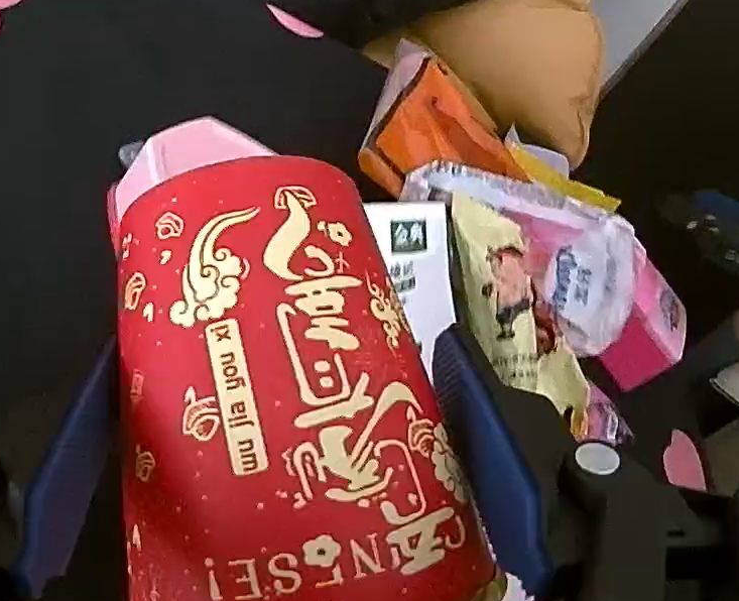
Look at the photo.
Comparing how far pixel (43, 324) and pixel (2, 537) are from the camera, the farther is pixel (43, 324).
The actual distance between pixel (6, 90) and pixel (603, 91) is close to 34.7 inches.
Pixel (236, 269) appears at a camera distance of 4.1 inches.
